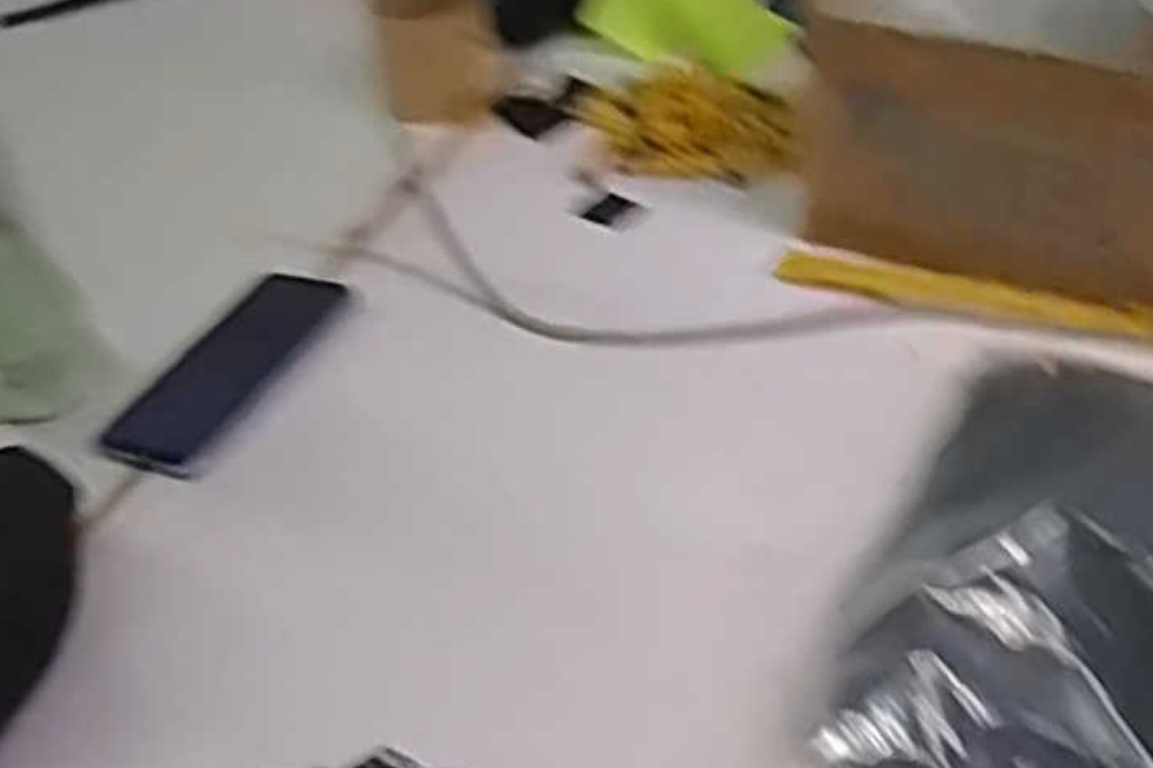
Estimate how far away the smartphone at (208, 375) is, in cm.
71.0
